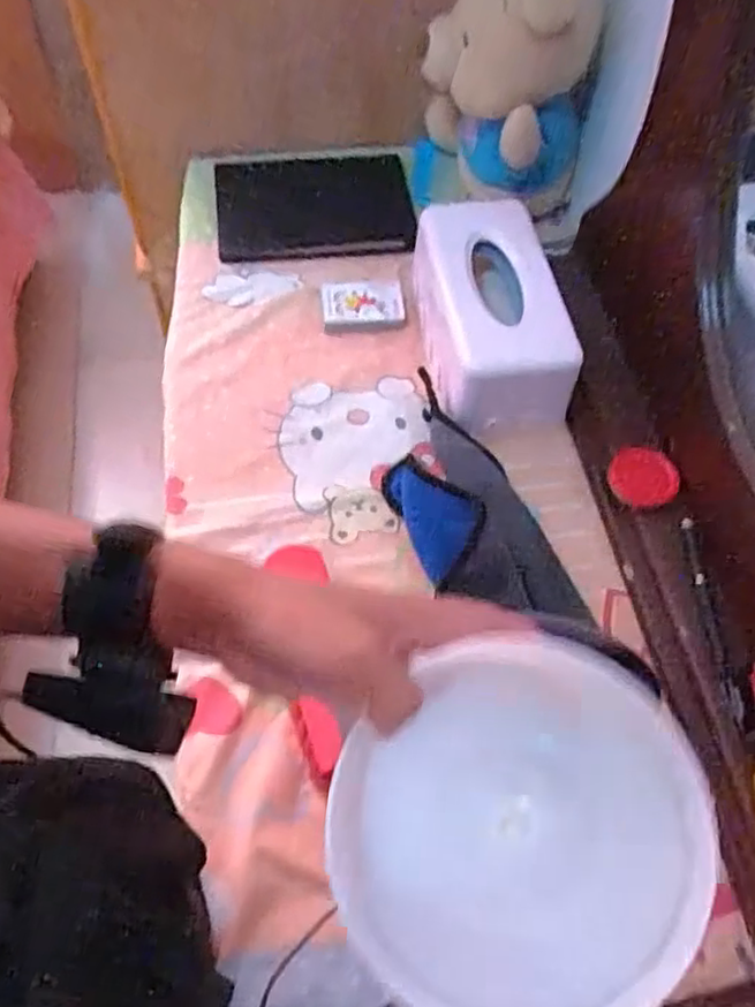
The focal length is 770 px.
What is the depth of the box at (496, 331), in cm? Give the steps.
Edge pixels: (473, 201), (516, 431)
True size ≈ 24.4 cm
Apparent size = √((516 - 473)² + (431 - 201)²) = 234 px
Depth = focal length × true size / apparent size = 770 × 24.4 / 234 = 80.3 cm
